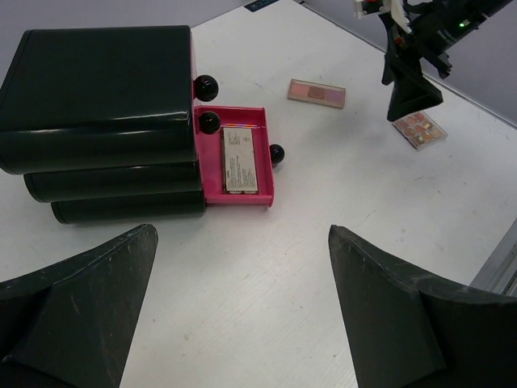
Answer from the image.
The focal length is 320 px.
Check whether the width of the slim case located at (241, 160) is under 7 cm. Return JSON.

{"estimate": true}

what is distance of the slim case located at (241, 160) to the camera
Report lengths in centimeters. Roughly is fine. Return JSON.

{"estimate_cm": 48}

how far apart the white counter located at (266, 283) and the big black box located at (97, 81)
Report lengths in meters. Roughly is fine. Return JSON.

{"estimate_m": 0.30}

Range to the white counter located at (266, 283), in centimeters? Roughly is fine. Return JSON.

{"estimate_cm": 41}

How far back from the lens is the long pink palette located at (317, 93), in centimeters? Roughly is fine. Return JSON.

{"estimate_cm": 59}

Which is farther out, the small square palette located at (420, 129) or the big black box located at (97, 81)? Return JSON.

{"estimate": "small square palette"}

